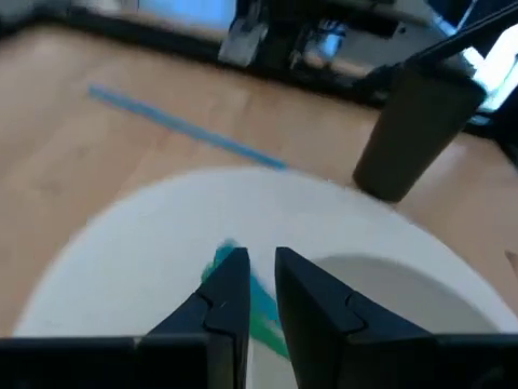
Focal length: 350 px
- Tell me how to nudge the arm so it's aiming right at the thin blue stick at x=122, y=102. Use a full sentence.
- Aligning the claw with the thin blue stick at x=122, y=102 in the gripper's own frame takes 13.7 cm left and 2.1 cm up.
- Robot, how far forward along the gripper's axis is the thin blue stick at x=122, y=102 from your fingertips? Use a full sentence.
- Projected onto the approach axis, the distance from the fingertips to the thin blue stick at x=122, y=102 comes to 33.5 cm.
